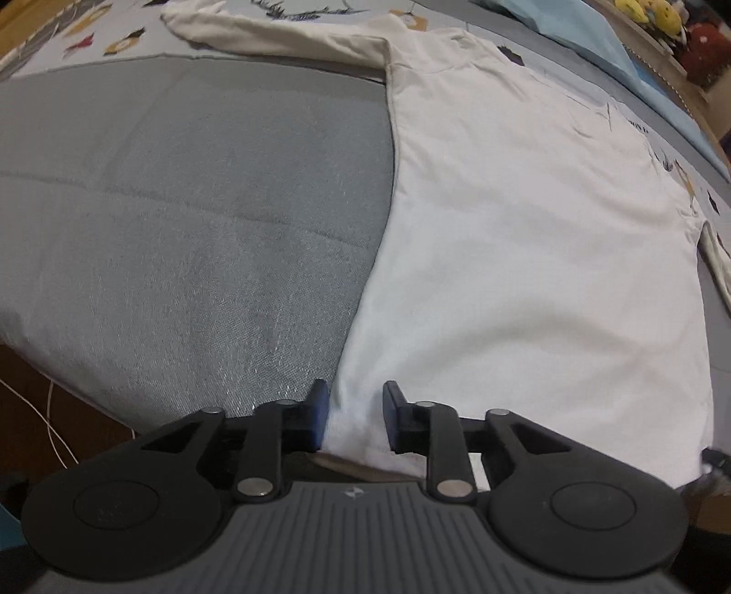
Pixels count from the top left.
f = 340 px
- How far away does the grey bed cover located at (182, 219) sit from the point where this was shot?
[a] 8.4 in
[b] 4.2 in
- [a]
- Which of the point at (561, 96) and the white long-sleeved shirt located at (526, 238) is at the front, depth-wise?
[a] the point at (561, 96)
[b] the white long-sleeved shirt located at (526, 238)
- [b]
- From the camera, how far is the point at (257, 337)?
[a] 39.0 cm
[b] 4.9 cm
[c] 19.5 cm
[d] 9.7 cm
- [c]
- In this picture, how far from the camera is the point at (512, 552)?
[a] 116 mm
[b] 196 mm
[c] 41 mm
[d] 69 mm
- [c]
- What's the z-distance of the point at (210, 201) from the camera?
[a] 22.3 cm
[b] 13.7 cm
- [a]
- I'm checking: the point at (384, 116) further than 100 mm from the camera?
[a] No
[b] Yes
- [b]
